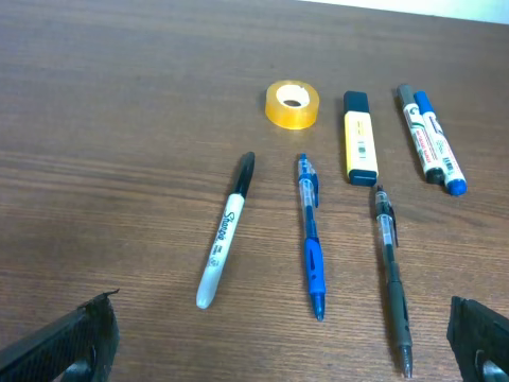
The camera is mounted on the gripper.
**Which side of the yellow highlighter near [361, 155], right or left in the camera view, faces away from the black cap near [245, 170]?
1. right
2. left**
1

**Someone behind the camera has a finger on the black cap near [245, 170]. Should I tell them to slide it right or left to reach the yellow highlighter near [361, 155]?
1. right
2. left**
1

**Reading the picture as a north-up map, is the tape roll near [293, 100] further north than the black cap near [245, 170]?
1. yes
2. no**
1

